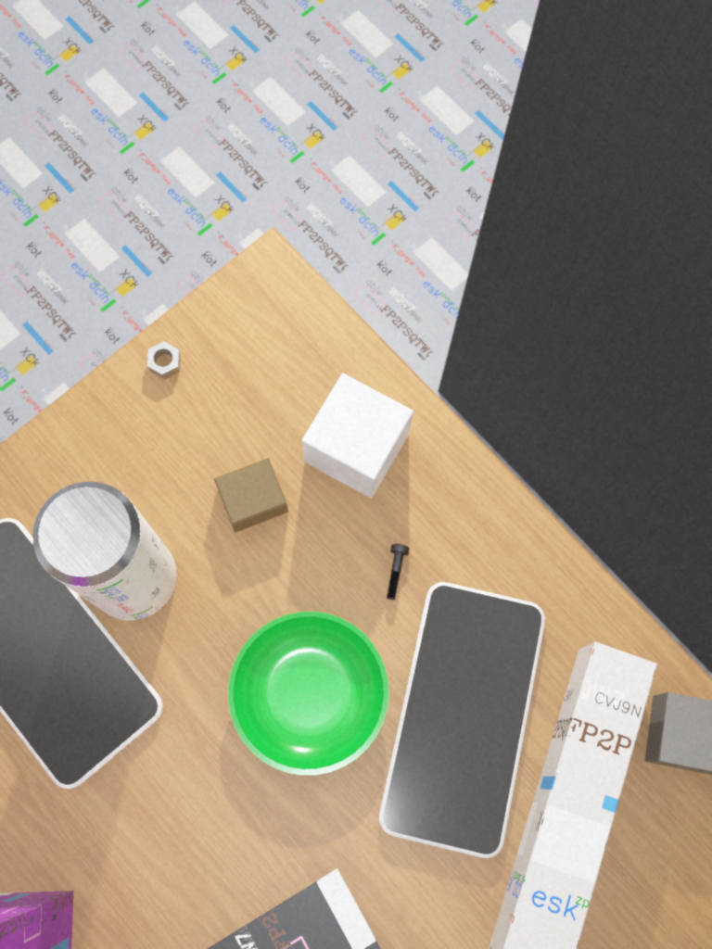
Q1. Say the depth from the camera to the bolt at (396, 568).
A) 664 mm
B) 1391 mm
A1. A

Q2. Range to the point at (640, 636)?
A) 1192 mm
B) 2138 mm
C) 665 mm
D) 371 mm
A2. C

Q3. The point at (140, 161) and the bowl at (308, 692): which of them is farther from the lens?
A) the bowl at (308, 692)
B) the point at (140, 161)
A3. B

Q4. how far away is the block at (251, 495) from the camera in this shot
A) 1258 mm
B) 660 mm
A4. B

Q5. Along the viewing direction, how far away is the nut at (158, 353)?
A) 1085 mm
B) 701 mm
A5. B

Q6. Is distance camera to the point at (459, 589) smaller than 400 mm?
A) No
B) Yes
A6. A

